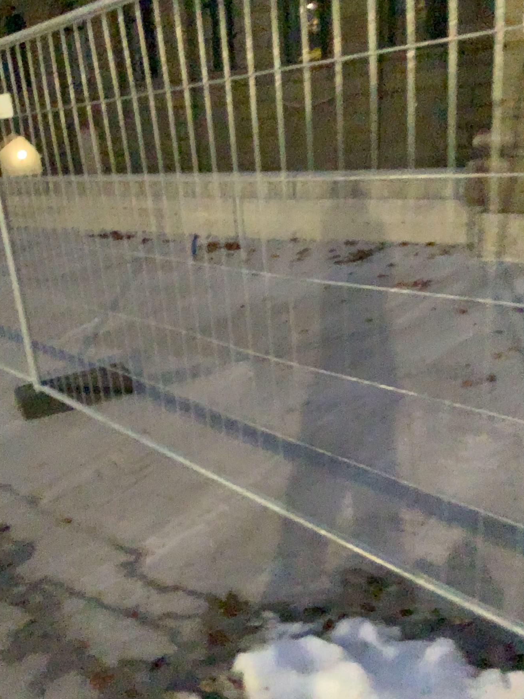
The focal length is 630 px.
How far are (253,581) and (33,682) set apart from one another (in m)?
0.74

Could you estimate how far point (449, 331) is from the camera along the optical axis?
15.0ft

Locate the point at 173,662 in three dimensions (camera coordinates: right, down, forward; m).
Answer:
(-0.26, 0.93, 1.87)

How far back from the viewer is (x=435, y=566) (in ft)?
6.95

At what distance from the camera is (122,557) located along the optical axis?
7.77 feet

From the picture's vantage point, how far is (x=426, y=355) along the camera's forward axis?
13.6 ft

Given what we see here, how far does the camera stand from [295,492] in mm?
2675

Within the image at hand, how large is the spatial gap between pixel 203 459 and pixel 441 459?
1.12 metres

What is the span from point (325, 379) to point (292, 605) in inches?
78.3

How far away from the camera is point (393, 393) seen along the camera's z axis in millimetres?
3622

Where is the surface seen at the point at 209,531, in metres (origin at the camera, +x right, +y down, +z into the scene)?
(-0.21, 0.72, 2.48)

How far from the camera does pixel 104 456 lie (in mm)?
3152

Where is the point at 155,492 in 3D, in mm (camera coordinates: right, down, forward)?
(-474, 635, 2793)

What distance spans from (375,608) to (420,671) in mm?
349

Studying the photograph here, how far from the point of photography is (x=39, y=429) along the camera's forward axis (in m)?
3.52

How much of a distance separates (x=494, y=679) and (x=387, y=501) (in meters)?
1.04

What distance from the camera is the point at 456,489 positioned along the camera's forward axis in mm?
2650

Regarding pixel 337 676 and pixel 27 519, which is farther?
pixel 27 519

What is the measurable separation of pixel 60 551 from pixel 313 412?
1536 millimetres

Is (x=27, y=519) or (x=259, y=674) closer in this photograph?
(x=259, y=674)
